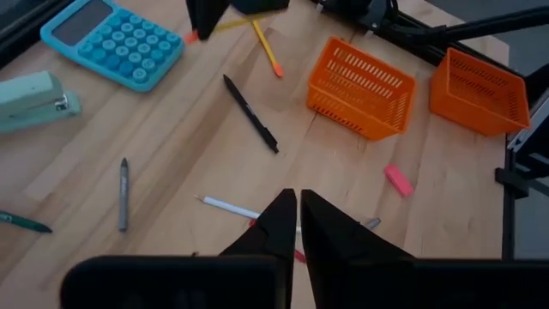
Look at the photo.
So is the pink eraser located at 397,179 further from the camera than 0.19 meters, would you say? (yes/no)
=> yes
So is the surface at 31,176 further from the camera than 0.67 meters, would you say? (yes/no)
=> no
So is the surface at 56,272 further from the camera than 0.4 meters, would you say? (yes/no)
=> no
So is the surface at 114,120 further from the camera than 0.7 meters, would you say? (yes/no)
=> no
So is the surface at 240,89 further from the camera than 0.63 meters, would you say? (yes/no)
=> no
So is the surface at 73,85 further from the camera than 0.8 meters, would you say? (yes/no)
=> no
